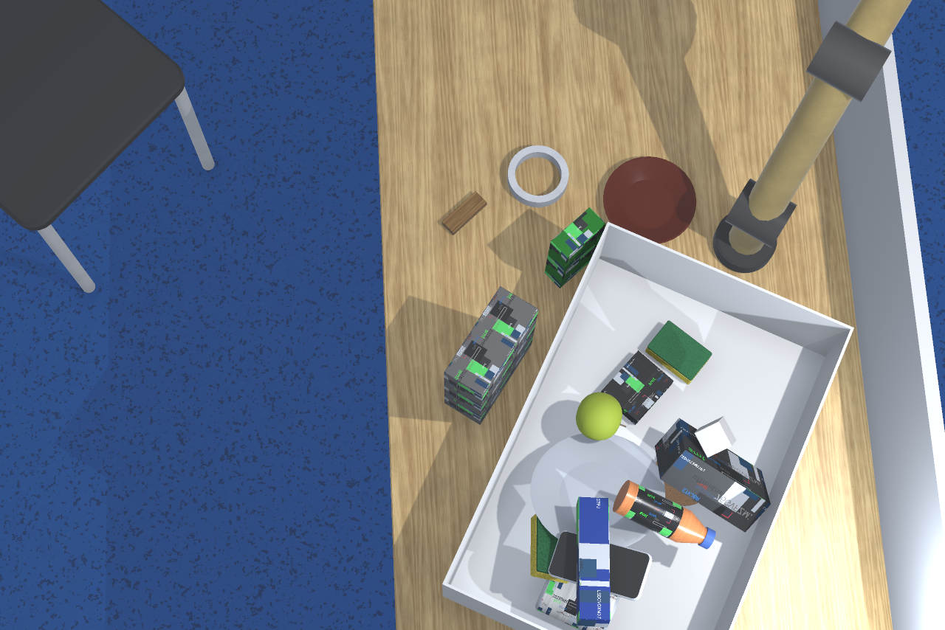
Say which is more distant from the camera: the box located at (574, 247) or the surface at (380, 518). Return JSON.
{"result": "surface at (380, 518)"}
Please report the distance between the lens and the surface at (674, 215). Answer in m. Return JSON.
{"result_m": 2.59}
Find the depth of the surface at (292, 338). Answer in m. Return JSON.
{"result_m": 3.47}
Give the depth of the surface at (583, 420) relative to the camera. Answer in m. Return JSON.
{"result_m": 2.39}
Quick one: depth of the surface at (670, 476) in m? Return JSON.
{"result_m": 2.35}
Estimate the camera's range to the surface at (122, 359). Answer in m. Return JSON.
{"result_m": 3.45}
